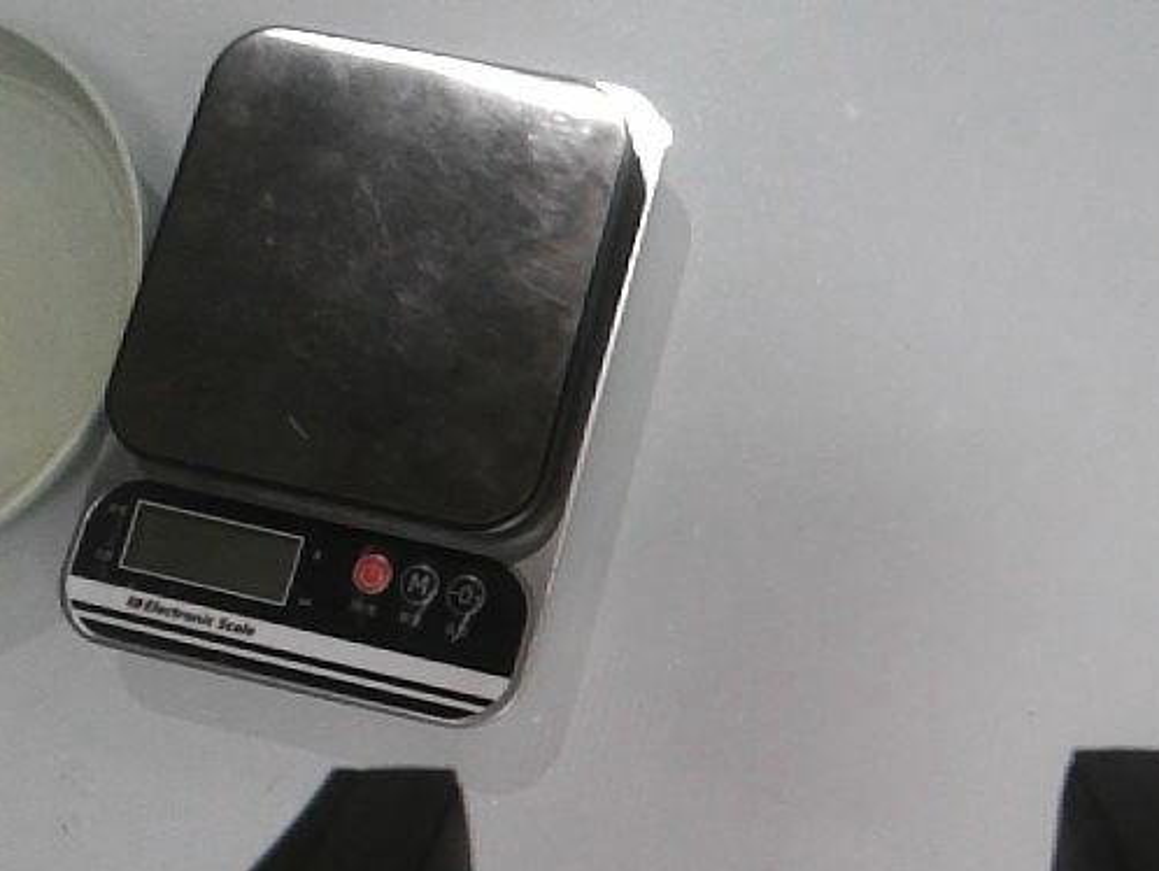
- Would the scale at (357, 378) go between two walls 0.07 meters apart?
(A) Yes
(B) No
- (B)
- Compute the depth of the scale at (357, 378) in camera coordinates.
(A) 0.341 meters
(B) 0.158 meters
- (A)
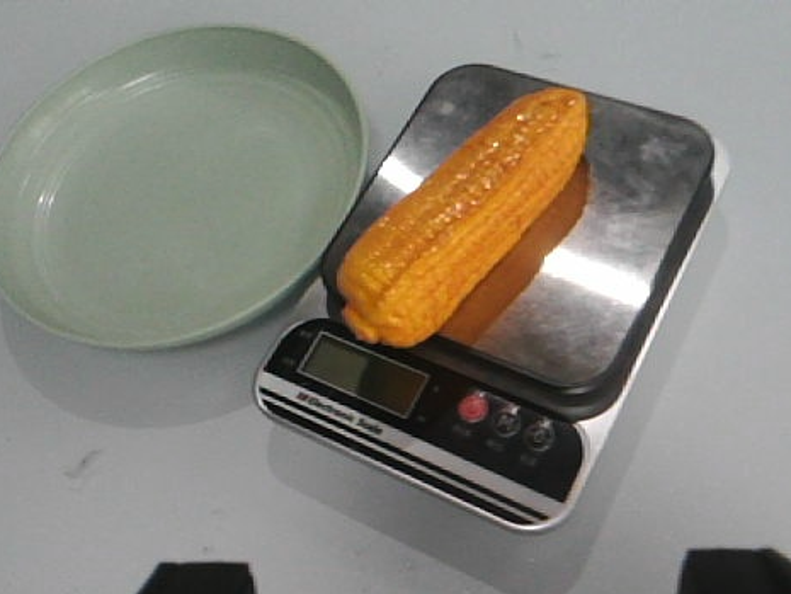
- Would the corn at (443, 237) go between two walls 0.023 meters apart?
(A) No
(B) Yes
- (A)
- Compute the depth of the corn at (443, 237) in camera coordinates.
(A) 0.151 meters
(B) 0.649 meters
(C) 0.313 meters
- (C)
